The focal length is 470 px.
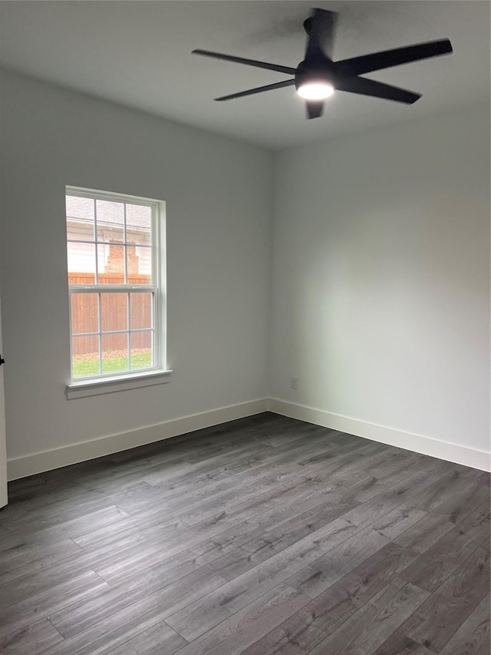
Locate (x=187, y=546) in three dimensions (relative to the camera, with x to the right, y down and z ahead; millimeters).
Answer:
(-317, 1196, 2545)

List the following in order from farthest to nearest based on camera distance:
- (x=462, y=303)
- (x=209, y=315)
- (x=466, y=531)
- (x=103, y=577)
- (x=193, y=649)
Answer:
(x=209, y=315), (x=462, y=303), (x=466, y=531), (x=103, y=577), (x=193, y=649)

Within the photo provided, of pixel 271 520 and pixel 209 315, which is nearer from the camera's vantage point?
pixel 271 520

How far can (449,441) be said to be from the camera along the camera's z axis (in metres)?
3.79

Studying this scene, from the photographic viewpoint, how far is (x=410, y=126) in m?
3.87

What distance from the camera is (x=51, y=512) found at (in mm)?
2873

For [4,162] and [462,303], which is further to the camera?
[462,303]

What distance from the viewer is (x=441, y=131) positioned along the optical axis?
146 inches

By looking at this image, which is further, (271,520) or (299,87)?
(271,520)

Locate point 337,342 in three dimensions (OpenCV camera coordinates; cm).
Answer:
(90, 15, 453)

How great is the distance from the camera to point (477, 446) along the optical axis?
364cm

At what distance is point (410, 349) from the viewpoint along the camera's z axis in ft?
13.1

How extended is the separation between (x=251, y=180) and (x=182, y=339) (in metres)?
1.78

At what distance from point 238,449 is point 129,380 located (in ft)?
3.60

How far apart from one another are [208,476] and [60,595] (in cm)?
142

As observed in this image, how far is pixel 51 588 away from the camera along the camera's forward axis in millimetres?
2186

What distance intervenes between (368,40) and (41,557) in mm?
3263

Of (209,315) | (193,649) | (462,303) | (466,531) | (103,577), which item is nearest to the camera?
(193,649)

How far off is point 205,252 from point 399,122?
2.01 metres

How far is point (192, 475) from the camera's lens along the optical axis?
3.43 m

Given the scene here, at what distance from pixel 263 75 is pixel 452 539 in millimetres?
3072

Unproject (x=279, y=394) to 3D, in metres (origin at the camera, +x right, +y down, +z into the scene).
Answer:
(0.38, 0.73, 5.11)

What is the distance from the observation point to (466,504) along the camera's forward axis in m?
3.07
